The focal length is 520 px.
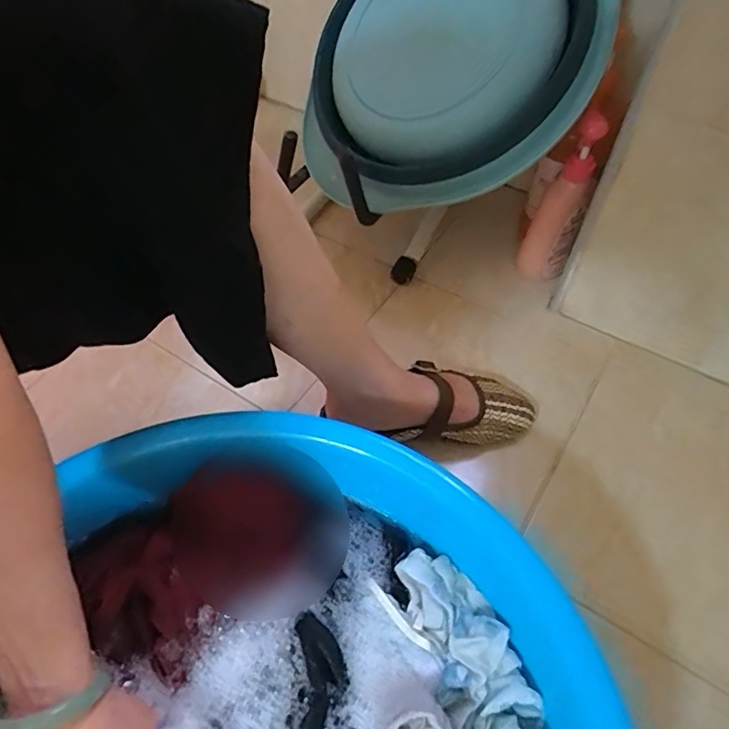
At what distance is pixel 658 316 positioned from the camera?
0.645m

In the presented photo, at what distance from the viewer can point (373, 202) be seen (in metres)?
0.637

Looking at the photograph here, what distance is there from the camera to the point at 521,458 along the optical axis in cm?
60.2

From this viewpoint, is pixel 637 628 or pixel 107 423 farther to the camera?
pixel 107 423

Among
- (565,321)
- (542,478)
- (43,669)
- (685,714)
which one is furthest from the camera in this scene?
(565,321)

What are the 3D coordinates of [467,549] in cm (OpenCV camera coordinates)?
(7.9, 14.1, 39.5)

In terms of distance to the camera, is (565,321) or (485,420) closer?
(485,420)

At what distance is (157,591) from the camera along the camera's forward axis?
1.192ft

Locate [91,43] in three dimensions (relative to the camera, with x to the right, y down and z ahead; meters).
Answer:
(-0.163, -0.192, 0.312)

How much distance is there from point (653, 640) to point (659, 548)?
92 millimetres

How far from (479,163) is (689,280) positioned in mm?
277

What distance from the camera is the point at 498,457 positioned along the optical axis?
0.606 m

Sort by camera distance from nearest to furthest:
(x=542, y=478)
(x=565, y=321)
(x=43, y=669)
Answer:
(x=43, y=669) → (x=542, y=478) → (x=565, y=321)

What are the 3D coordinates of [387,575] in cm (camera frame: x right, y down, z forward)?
(1.9, 16.9, 41.5)

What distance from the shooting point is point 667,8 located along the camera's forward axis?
58.9cm

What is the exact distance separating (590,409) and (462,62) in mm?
490

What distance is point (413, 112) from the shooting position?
2.550 feet

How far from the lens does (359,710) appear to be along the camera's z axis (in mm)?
351

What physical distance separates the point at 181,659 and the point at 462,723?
0.645ft

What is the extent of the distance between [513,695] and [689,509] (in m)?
0.335

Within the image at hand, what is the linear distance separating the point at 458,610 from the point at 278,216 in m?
0.324

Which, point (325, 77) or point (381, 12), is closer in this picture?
point (325, 77)

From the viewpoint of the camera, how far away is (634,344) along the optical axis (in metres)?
0.685
